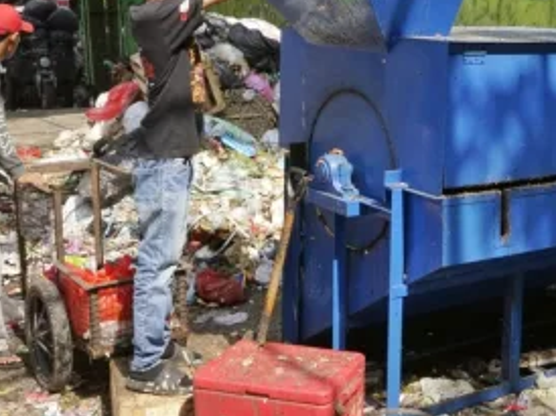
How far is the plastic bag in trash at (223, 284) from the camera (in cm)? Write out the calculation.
Opposite edges: (195, 286), (246, 286)
Actual size ≈ 27.8 cm
Size in pixels = 246 - 195 = 51 px
Focal length ≈ 880 px
Distance = focal length · actual size / size in pixels = 880 · 27.8 / 51 = 479.7 cm
